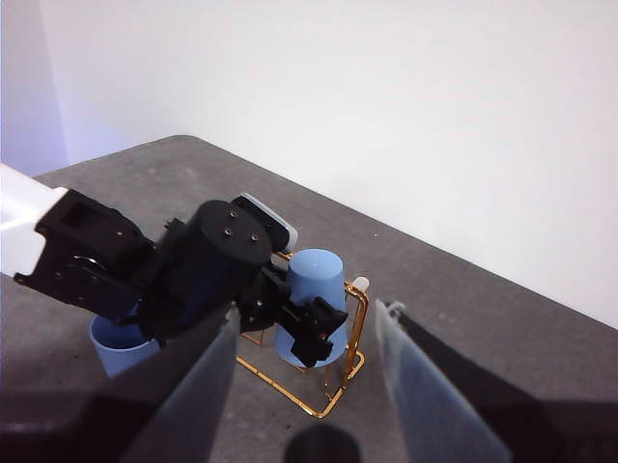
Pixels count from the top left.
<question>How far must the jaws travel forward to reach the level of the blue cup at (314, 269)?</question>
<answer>About 20.4 cm</answer>
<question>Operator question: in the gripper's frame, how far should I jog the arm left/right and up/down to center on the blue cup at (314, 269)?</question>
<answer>Left by 0.2 cm, then down by 8.1 cm</answer>
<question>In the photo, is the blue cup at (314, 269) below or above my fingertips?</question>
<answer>Above</answer>
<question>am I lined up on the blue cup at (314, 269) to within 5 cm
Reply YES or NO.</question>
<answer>NO</answer>
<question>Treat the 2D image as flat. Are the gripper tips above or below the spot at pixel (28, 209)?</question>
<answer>Below</answer>
